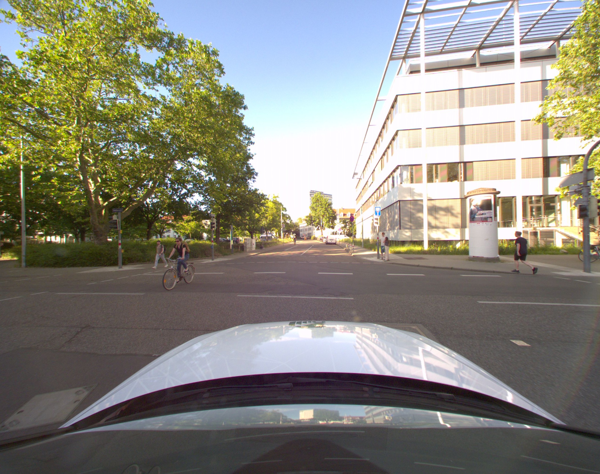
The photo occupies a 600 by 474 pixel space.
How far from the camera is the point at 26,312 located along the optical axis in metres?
5.32

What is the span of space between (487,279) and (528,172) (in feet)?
75.0

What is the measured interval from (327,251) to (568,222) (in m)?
24.4

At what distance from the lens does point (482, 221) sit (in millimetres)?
12735

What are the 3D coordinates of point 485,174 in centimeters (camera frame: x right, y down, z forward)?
(1852, -619, 2287)

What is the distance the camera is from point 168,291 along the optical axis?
22.8 feet

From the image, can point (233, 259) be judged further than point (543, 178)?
No

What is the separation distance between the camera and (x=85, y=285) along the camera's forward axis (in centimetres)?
862

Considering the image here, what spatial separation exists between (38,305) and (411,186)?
2642cm

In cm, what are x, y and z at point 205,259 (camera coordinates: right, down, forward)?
(-777, 184, 1767)

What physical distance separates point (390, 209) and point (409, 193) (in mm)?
4268

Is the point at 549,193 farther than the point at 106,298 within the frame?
Yes

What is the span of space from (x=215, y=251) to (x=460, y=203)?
81.0ft

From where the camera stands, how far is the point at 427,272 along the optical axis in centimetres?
976

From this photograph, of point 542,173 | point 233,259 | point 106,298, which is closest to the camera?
point 106,298

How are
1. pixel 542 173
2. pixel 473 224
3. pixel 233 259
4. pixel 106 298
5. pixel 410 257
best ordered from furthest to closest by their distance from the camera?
1. pixel 542 173
2. pixel 233 259
3. pixel 410 257
4. pixel 473 224
5. pixel 106 298

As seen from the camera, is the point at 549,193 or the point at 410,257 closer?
the point at 410,257

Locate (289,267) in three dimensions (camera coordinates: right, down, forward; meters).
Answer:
(-0.80, 1.62, 11.76)

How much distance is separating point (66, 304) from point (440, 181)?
1092 inches

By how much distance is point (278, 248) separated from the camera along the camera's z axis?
32423mm

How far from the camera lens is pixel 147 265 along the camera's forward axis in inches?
588

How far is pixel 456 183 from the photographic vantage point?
23079mm

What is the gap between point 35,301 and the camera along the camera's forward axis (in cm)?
630
